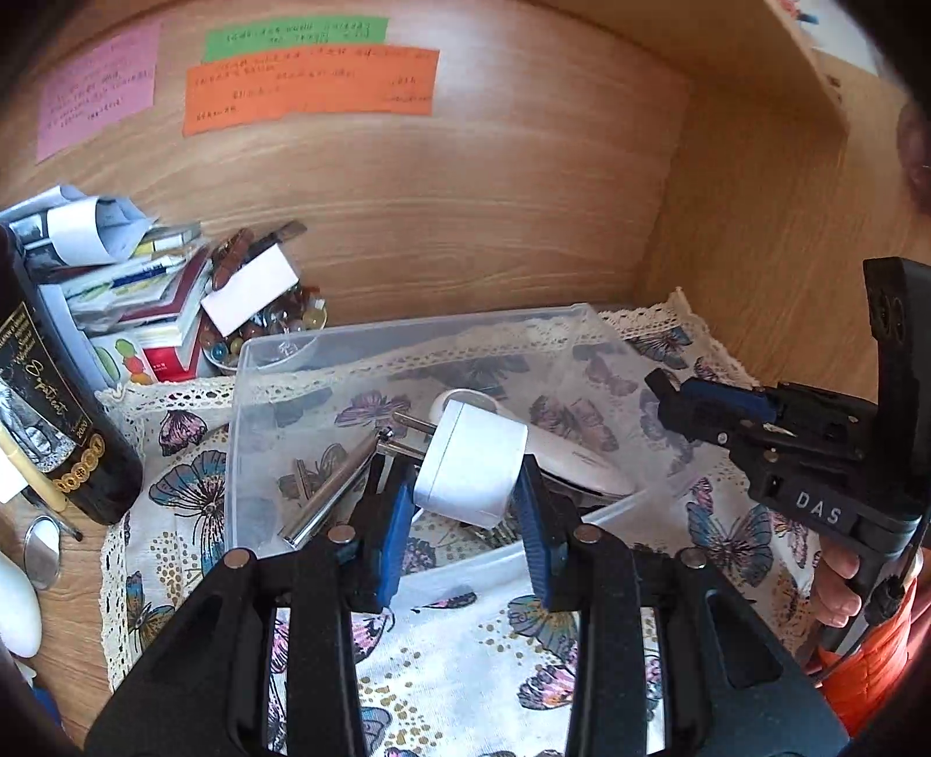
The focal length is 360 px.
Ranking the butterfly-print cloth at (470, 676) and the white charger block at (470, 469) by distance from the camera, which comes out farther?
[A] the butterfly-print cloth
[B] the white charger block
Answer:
A
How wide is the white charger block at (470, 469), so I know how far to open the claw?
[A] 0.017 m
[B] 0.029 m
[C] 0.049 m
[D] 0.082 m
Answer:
B
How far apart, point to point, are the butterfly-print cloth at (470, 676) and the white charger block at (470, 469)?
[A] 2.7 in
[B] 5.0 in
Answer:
B
